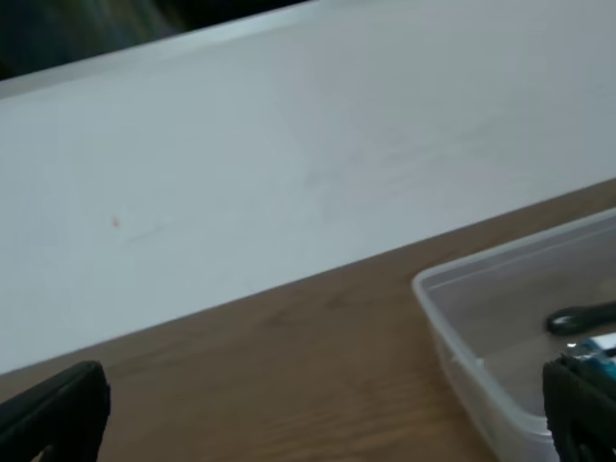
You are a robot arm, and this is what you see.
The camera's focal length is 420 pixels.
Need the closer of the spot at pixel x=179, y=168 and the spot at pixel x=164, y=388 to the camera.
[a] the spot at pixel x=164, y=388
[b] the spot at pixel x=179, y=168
a

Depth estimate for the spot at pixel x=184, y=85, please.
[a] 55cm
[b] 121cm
a

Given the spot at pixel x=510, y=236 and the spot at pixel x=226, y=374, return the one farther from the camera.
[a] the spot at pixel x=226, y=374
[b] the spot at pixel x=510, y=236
b

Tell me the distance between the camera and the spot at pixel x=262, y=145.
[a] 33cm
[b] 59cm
b

